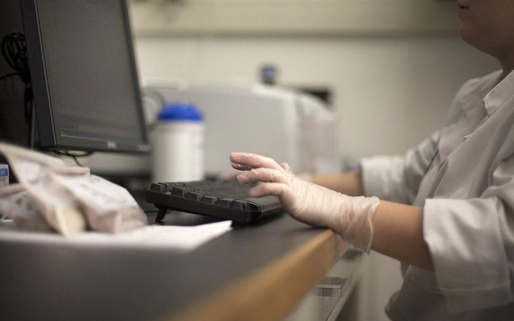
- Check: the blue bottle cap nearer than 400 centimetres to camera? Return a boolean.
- true
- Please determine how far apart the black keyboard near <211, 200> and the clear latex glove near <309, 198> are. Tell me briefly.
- roughly 12.8 centimetres
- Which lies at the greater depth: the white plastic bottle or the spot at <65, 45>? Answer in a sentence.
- It's the white plastic bottle.
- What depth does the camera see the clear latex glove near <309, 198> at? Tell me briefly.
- Depth: 99.8 centimetres.
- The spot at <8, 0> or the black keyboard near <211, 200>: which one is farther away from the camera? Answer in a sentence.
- The more distant is the spot at <8, 0>.
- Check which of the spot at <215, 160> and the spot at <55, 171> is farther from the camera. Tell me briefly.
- The spot at <215, 160>.
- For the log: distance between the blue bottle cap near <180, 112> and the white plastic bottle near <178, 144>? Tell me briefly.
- Around 6.3 centimetres, point to point.
